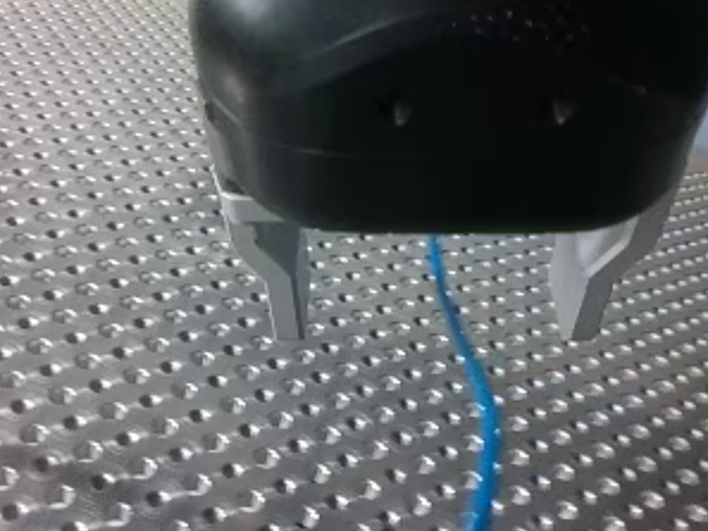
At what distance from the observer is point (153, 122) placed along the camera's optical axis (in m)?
0.467

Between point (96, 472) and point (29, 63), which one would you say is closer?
point (96, 472)

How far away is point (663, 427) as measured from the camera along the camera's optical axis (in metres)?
0.347

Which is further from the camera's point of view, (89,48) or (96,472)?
(89,48)

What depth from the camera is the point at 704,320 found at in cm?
43.5

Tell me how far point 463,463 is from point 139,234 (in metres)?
0.197

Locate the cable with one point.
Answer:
(480, 379)

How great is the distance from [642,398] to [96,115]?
14.04 inches

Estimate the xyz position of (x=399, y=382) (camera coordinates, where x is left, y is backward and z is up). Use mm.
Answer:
(-21, -329, -53)

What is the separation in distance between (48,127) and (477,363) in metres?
0.284

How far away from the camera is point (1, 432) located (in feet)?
0.859

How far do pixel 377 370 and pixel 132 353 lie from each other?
0.352ft

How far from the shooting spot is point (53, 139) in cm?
42.4

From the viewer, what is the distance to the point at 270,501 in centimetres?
26.4

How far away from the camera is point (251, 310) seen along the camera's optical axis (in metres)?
0.346

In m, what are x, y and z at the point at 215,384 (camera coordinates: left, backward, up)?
(0.058, -0.307, -0.050)

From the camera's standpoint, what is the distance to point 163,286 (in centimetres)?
34.5

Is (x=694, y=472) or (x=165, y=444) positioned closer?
(x=165, y=444)
